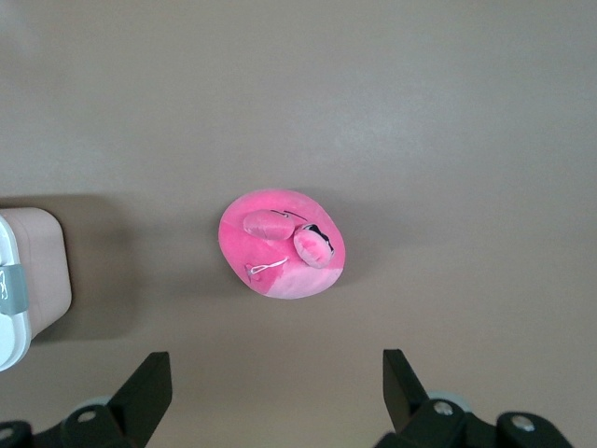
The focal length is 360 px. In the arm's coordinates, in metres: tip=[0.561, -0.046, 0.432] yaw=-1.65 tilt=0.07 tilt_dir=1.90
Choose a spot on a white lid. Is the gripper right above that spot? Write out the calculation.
White lid: pixel (15, 327)
Spot straight below the gripper: (302, 246)
Gap right in the image: about -0.345 m
Gap up in the image: about -0.093 m
Image right, in the arm's axes = (cos(yaw), sin(yaw)) = (cos(-1.65), sin(-1.65)) = (-0.079, -0.997)
Image up, in the arm's axes = (-sin(yaw), cos(yaw)) = (0.997, -0.079)
Move = gap right * image right + gap up * image up = -0.345 * (-0.079, -0.997) + (-0.093) * (0.997, -0.079) = (-0.065, 0.351) m
Goal = tip + move = (0.561, -0.046) + (-0.065, 0.351) = (0.496, 0.305) m
Distance to move = sqrt((-0.065)^2 + 0.351^2) = 0.357 m
Lined up (within 0.02 m)? 0.357 >= 0.02, so no
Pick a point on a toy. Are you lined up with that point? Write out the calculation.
Toy: pixel (281, 242)
Spot straight below the gripper: (302, 246)
Gap right in the image: about -0.026 m
Gap up in the image: about 0.001 m
Image right, in the arm's axes = (cos(yaw), sin(yaw)) = (cos(-1.65), sin(-1.65)) = (-0.079, -0.997)
Image up, in the arm's axes = (-sin(yaw), cos(yaw)) = (0.997, -0.079)
Move = gap right * image right + gap up * image up = -0.026 * (-0.079, -0.997) + 0.001 * (0.997, -0.079) = (0.003, 0.026) m
Goal = tip + move = (0.561, -0.046) + (0.003, 0.026) = (0.564, -0.020) m
Distance to move = sqrt(0.003^2 + 0.026^2) = 0.026 m
Lined up (within 0.02 m)? 0.026 >= 0.02, so no
